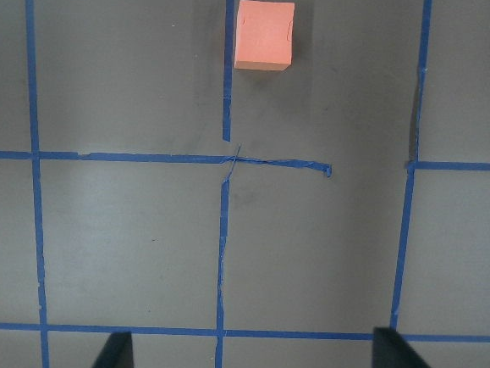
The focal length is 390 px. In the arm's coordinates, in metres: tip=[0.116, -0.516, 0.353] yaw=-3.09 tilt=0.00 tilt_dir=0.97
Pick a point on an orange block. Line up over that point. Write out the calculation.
Orange block: at (263, 22)
Where the gripper would land: (233, 212)
Offset right in the image ≈ 0.035 m
Offset up in the image ≈ 0.212 m
Image right, in the arm's axes = (cos(yaw), sin(yaw)) = (cos(-3.09), sin(-3.09)) = (-0.999, -0.052)
Image up, in the arm's axes = (-sin(yaw), cos(yaw)) = (0.052, -0.999)
Move = offset right * image right + offset up * image up = 0.035 * (-0.999, -0.052) + 0.212 * (0.052, -0.999) = (-0.024, -0.214) m
Goal = tip + move = (0.116, -0.516) + (-0.024, -0.214) = (0.092, -0.730) m
Length of the move = sqrt((-0.024)^2 + (-0.214)^2) = 0.215 m
Lined up before moving (within 0.02 m)? 0.215 >= 0.02, so no
